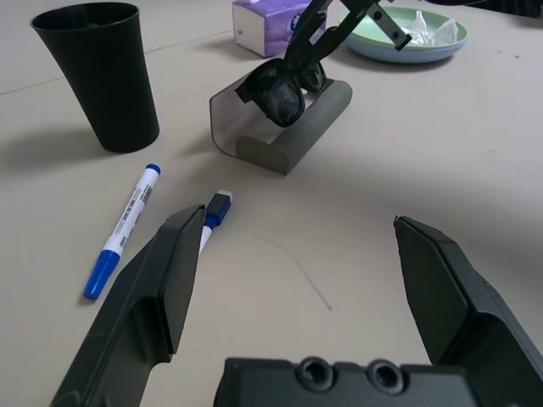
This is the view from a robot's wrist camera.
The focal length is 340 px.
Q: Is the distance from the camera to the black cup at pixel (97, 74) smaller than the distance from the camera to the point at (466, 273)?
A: No.
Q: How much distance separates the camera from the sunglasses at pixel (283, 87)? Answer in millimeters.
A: 305 mm.
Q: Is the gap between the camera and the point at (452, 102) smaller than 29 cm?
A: No.
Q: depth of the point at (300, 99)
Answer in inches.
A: 12.6 in.
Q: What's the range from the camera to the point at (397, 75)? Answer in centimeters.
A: 46.0 cm.
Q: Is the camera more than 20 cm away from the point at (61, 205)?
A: Yes.
